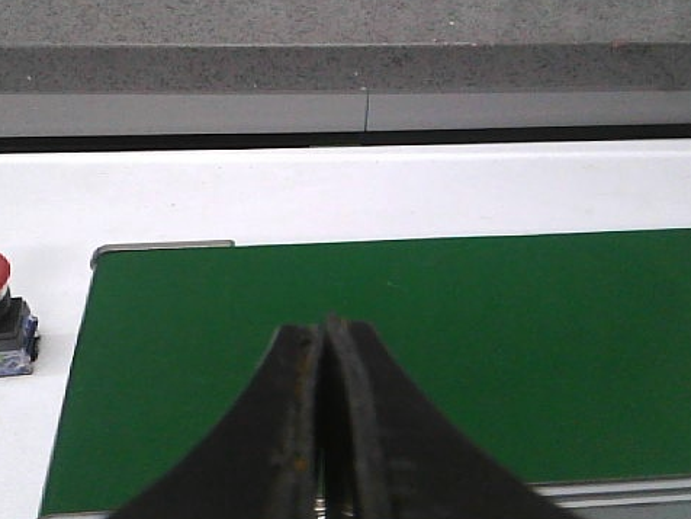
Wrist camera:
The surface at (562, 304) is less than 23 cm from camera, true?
No
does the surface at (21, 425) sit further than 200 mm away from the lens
Yes
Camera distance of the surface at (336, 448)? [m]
0.102 m
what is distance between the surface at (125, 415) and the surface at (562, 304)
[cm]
22.8 cm
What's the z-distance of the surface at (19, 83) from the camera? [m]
0.526 m
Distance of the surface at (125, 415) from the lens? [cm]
33.1 cm
